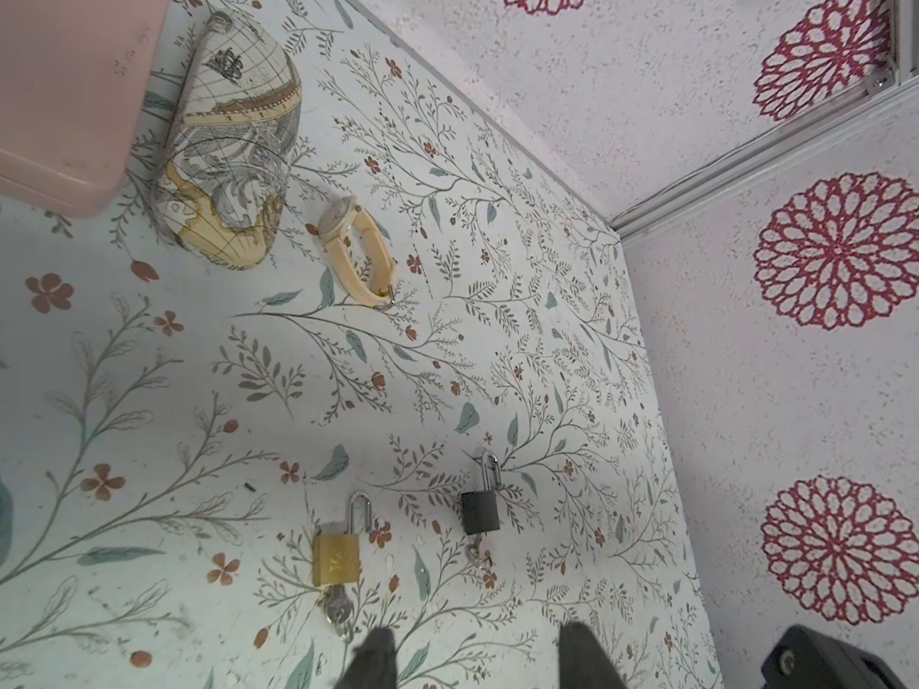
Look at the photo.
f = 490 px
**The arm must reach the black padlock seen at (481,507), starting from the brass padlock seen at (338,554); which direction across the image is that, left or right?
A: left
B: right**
B: right

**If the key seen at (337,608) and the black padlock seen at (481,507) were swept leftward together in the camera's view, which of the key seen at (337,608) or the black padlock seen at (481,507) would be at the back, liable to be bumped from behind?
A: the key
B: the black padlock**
B: the black padlock

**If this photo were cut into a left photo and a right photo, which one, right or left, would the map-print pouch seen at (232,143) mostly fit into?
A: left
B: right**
A: left

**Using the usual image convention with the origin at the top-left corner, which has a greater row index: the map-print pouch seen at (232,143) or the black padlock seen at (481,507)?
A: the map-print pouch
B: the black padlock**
B: the black padlock

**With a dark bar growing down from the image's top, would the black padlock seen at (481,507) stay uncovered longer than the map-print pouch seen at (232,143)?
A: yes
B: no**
A: yes

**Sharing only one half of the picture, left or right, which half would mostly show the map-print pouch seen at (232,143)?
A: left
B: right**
A: left

